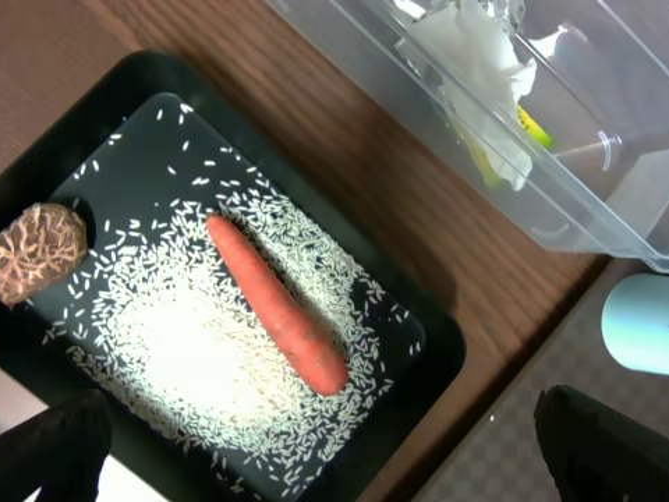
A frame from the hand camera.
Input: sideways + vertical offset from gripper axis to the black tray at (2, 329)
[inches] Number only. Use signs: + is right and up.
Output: [-7, -3]
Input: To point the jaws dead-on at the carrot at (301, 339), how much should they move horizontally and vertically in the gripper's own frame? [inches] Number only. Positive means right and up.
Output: [-1, -4]
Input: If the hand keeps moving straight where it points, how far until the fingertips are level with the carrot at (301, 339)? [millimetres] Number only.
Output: 155
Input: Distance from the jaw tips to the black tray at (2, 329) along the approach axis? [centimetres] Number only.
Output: 15
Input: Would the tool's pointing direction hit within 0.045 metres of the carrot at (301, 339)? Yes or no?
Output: No.
